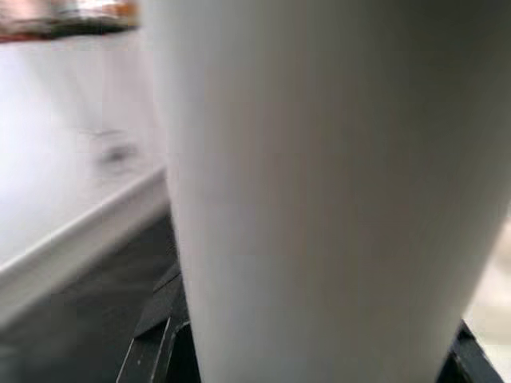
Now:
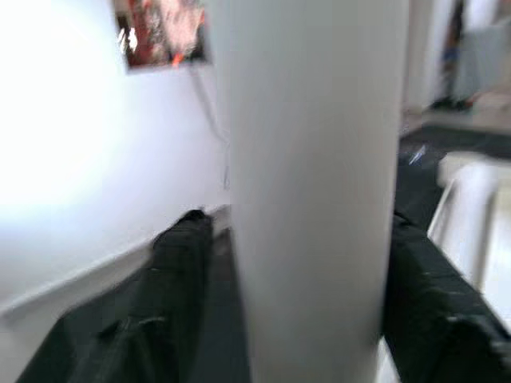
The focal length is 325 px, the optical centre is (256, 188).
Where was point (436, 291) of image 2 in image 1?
on the gripper
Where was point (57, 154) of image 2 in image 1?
out of view
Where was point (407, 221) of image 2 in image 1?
on the gripper
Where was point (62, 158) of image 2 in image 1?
out of view
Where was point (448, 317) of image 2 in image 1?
on the gripper
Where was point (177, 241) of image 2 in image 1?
on the gripper
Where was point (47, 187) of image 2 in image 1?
out of view
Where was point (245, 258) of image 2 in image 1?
moved
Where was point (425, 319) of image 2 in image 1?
on the gripper
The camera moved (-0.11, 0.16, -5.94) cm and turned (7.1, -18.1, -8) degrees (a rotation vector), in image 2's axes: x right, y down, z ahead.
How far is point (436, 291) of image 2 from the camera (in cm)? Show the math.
In image 1: it moves with the camera, so can't triangulate
Estimated depth ~ 6.1 cm
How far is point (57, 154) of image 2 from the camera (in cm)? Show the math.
In image 1: out of view, so can't triangulate
Estimated depth ~ 81.7 cm
